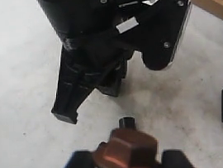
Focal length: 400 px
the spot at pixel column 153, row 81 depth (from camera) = 467mm
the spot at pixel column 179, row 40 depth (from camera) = 342mm
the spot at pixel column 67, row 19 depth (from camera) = 325mm
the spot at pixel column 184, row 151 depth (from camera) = 419mm
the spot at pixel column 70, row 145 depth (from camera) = 471mm
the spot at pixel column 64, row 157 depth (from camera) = 467mm
